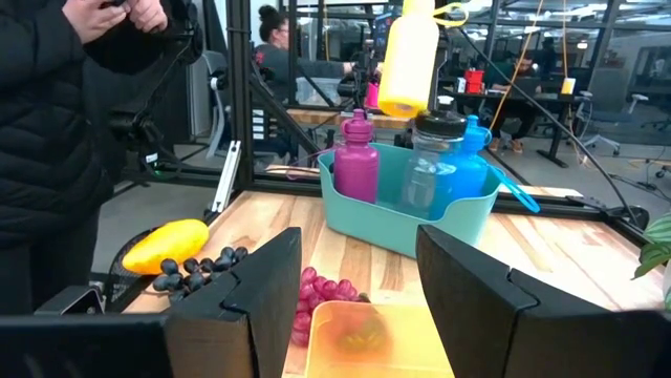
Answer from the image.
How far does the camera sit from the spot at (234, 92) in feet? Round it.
The distance between the camera and the spot at (234, 92) comes out to 2 ft.
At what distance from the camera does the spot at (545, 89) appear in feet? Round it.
Measured from the camera, the spot at (545, 89) is 12 ft away.
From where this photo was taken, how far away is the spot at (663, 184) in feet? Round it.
Along the camera's viewing axis, the spot at (663, 184) is 11 ft out.
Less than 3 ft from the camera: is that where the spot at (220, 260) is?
yes
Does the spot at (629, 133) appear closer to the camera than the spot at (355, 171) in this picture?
no
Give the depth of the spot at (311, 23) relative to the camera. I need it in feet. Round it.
The camera is separated from the spot at (311, 23) by 10 ft.
